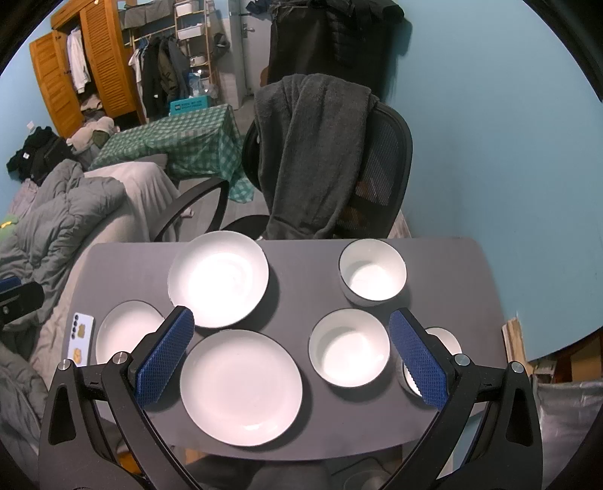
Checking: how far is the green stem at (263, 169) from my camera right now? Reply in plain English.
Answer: I can't spot any green stem.
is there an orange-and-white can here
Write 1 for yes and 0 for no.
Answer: 0
